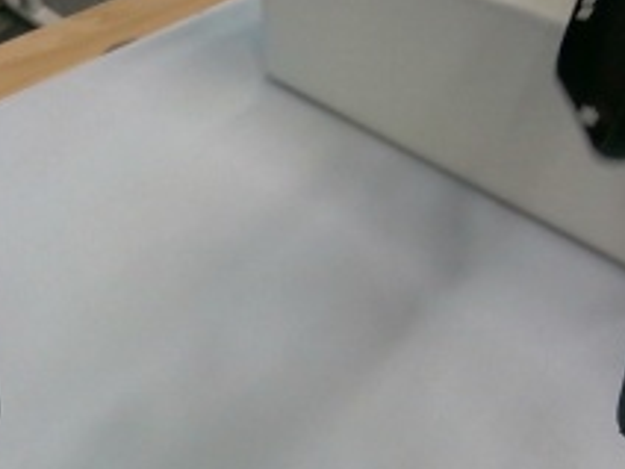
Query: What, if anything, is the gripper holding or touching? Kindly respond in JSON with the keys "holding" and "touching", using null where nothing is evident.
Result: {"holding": null, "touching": null}
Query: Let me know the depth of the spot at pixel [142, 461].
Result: The estimated depth of the spot at pixel [142, 461] from the camera is 21.2 centimetres.
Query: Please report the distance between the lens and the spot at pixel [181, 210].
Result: From the lens, the spot at pixel [181, 210] is about 30.7 centimetres away.
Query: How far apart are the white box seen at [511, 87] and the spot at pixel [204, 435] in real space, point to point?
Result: The white box seen at [511, 87] and the spot at pixel [204, 435] sit about 19.4 centimetres from each other.
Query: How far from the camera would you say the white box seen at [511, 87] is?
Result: Measured from the camera, the white box seen at [511, 87] is 28.9 centimetres away.
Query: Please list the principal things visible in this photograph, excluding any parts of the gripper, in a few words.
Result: White box-like object, pale surface, wooden edge
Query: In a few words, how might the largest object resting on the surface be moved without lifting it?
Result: Push gently against its flat side
